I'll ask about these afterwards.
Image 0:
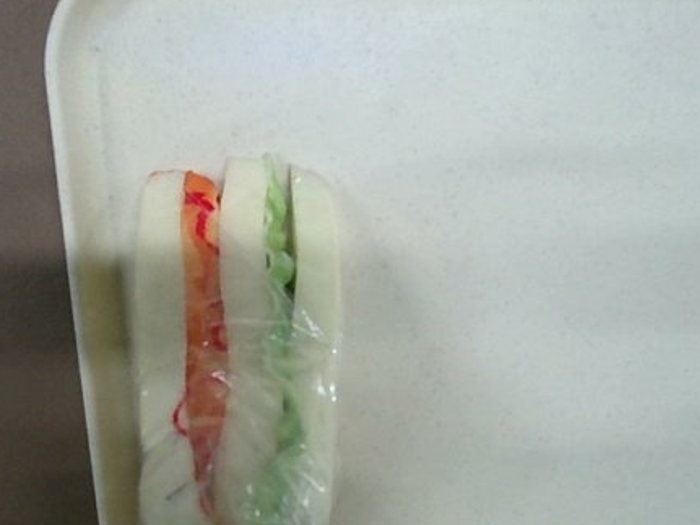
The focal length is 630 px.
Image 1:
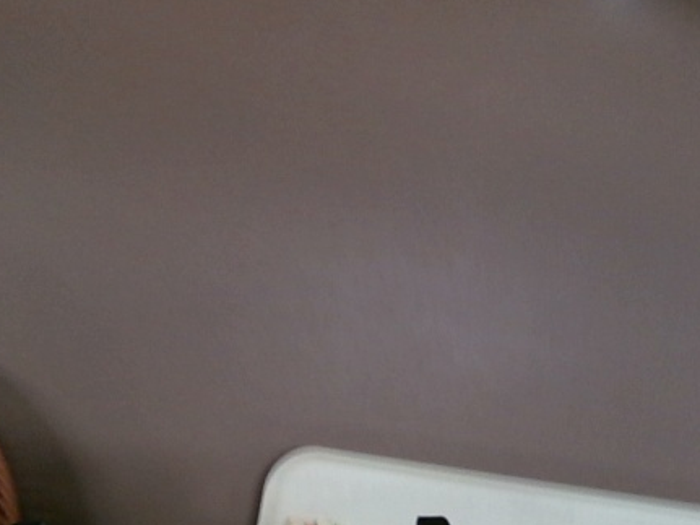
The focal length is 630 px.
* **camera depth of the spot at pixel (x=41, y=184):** 42 centimeters
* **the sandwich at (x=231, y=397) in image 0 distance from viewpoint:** 13 centimeters
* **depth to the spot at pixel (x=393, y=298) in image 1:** 46 centimeters
